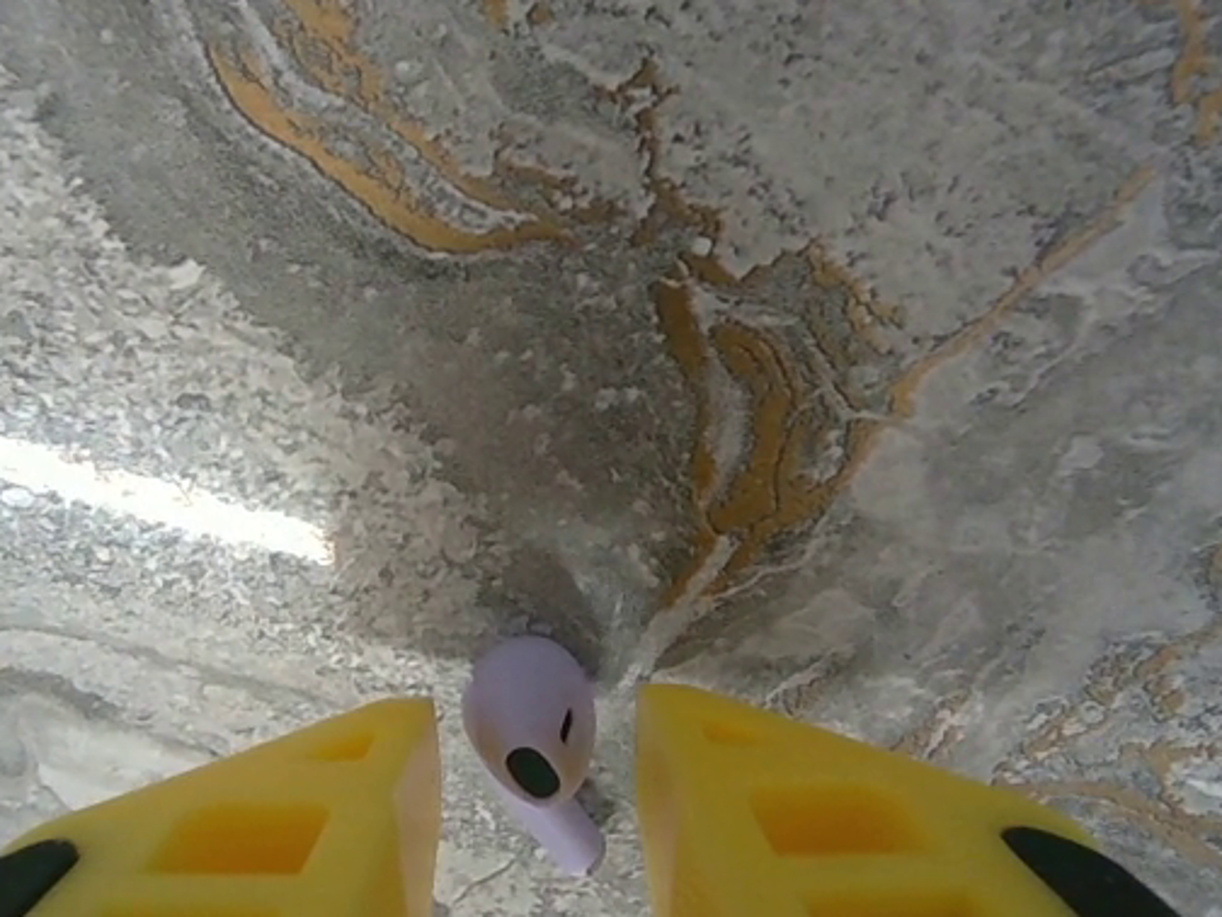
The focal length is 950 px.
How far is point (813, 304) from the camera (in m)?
0.086
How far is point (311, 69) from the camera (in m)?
0.082
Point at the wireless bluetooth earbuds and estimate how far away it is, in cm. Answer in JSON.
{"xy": [529, 726], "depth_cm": 9.4}
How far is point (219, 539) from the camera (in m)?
0.100
